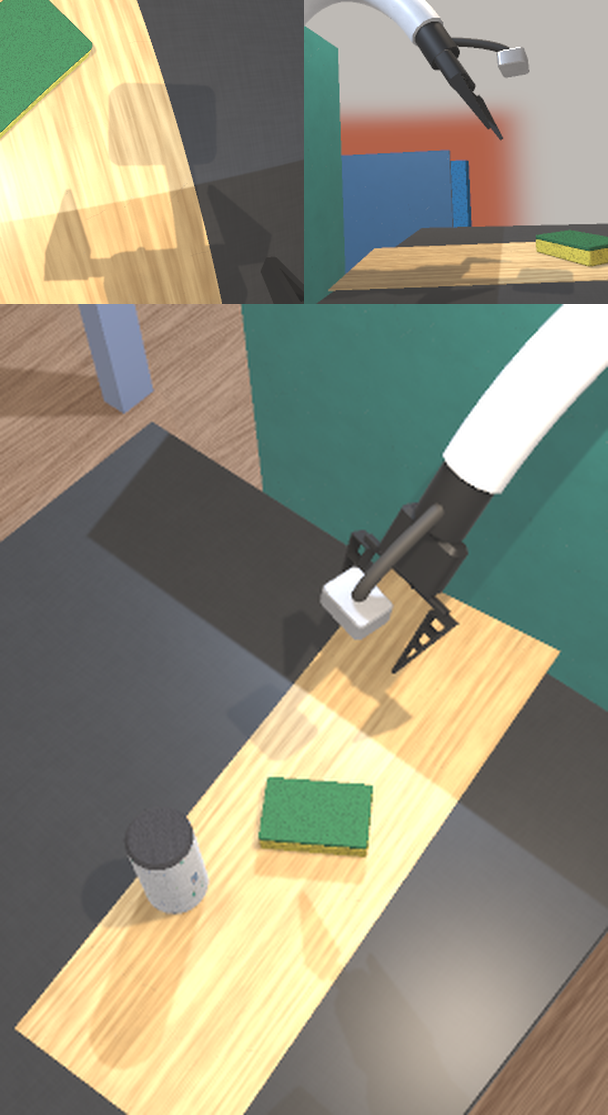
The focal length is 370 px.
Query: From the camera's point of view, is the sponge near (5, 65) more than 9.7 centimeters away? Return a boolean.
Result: True
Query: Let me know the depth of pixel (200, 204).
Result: Along the camera's viewing axis, pixel (200, 204) is 30.5 centimeters out.
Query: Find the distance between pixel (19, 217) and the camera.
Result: Pixel (19, 217) sits 26.0 centimeters from the camera.
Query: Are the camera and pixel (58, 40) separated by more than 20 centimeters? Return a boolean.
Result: True
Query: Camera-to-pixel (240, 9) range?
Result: Along the camera's viewing axis, pixel (240, 9) is 33.0 centimeters out.
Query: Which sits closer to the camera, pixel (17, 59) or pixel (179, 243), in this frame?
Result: Measured from the camera, the closer of pixel (17, 59) and pixel (179, 243) is pixel (17, 59).
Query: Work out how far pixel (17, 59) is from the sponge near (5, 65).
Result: The actual distance between pixel (17, 59) and the sponge near (5, 65) is close to 1.0 centimeters.
